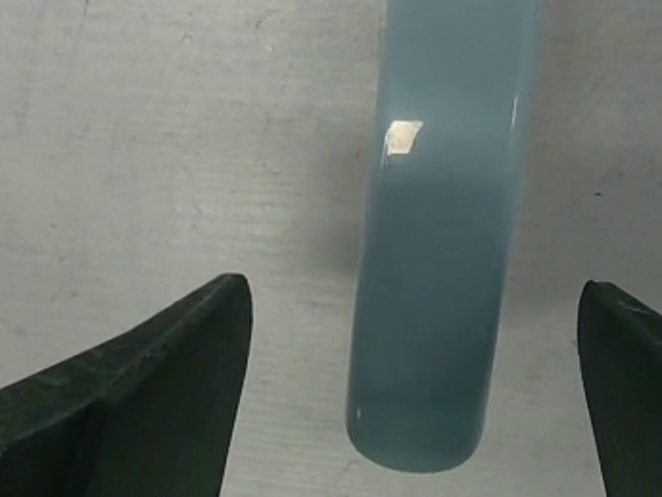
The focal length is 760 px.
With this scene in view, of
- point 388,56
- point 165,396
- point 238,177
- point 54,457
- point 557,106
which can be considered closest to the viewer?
point 54,457

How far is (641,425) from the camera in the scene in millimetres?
108

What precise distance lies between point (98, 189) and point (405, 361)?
96 millimetres

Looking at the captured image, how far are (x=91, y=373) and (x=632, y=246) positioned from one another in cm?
12.9

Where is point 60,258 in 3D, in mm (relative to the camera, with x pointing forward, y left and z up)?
(204, 69, -2)

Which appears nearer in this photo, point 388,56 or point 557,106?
point 388,56

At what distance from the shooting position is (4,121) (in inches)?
7.62

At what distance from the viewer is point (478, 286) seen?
0.452 ft

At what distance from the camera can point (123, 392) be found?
0.095 meters

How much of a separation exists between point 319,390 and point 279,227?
4.6 centimetres

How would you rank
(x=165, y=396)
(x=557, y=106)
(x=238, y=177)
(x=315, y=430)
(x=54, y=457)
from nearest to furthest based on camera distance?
(x=54, y=457) < (x=165, y=396) < (x=557, y=106) < (x=238, y=177) < (x=315, y=430)

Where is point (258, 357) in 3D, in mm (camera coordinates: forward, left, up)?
(205, 19, -28)

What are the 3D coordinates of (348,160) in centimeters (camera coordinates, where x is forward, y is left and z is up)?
(18.1, -0.4, 2.1)

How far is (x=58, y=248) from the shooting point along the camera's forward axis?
0.204m

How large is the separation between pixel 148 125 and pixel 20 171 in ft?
0.119

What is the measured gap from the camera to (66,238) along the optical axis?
20.2cm

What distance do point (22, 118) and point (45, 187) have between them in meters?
0.018

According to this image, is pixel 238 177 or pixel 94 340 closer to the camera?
pixel 238 177

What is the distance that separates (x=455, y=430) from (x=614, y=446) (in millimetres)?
32

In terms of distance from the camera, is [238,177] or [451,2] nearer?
[451,2]

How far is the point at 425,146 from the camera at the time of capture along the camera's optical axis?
0.134m

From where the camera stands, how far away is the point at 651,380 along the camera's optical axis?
103 mm

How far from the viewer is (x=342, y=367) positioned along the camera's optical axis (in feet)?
0.662
